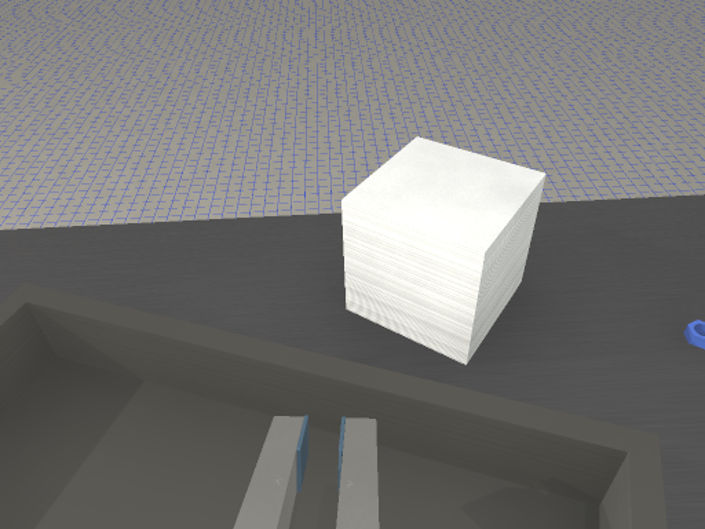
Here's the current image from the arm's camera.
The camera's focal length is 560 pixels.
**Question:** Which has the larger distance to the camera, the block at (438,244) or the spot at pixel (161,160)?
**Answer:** the spot at pixel (161,160)

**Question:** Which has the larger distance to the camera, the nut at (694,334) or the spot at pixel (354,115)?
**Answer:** the spot at pixel (354,115)

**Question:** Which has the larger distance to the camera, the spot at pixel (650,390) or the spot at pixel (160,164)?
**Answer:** the spot at pixel (160,164)

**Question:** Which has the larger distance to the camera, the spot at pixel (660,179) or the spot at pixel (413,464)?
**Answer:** the spot at pixel (660,179)

